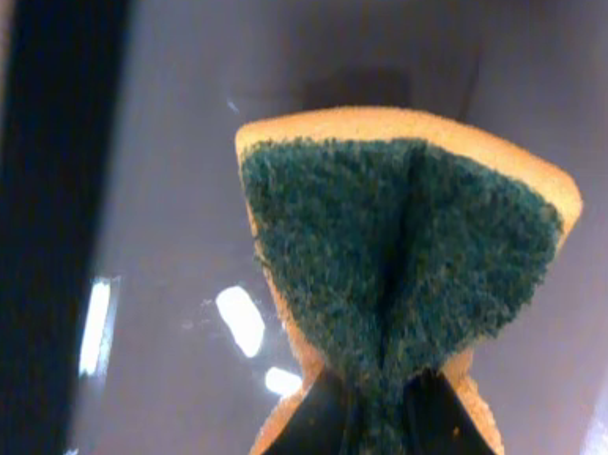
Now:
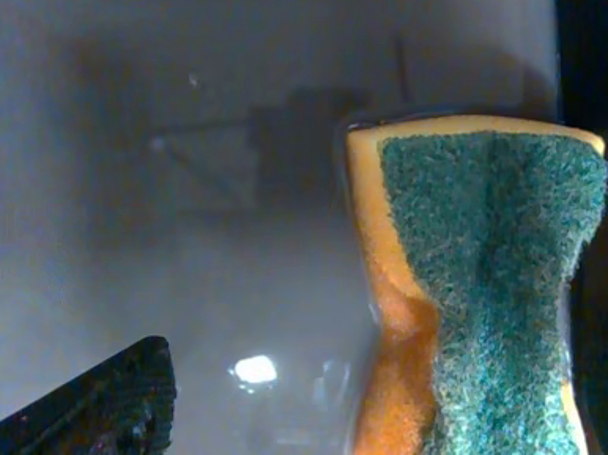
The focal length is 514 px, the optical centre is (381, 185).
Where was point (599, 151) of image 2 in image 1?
moved
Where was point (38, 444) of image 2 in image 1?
on the gripper
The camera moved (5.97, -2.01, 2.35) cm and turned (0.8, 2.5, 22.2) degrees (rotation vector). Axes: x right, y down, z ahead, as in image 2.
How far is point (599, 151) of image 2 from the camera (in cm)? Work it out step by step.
Same point in image 1: it moved, so can't triangulate
Depth by eye ≈ 11.1 cm
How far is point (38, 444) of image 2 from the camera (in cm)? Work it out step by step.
Same point in image 1: it moves with the camera, so can't triangulate
Depth by eye ≈ 5.9 cm
